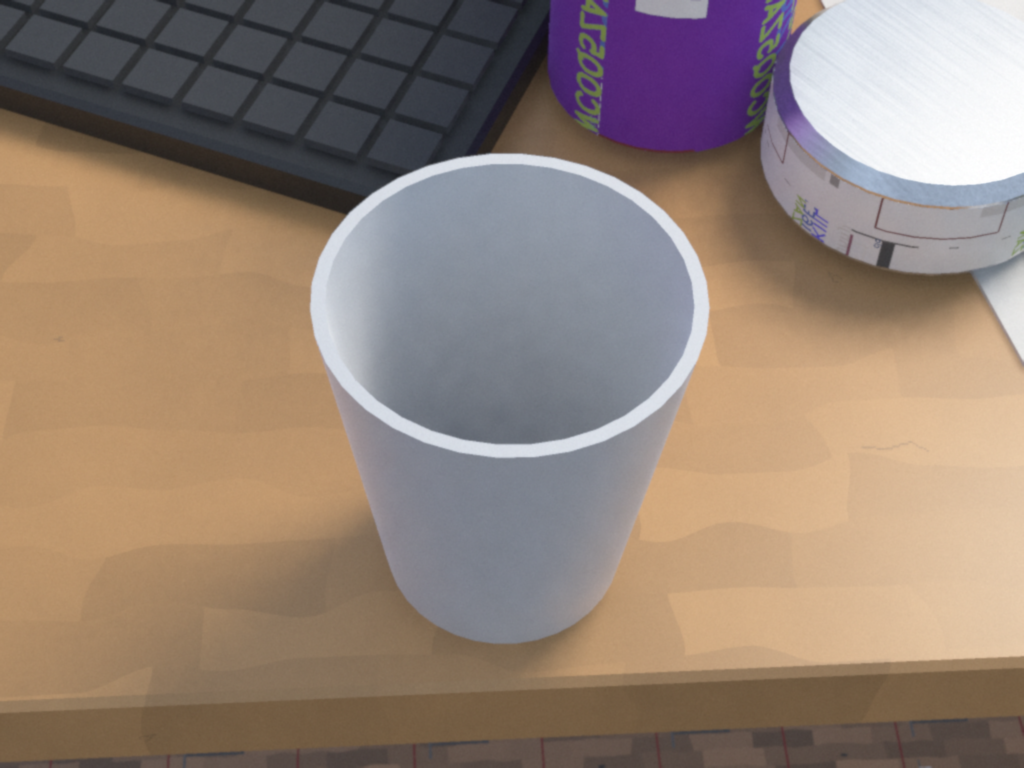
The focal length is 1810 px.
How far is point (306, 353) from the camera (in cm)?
47.5
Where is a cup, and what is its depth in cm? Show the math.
Position in the image: (507, 356)
Edge pixels: (400, 589), (565, 161)
Apparent size = √((565 − 400)² + (589 − 161)²) = 459 px
Actual size ≈ 10.8 cm
Distance from the camera = focal length × actual size ÷ apparent size = 1810 × 10.8 ÷ 459 = 42.6 cm
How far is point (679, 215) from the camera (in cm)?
50.8
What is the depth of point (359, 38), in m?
0.526
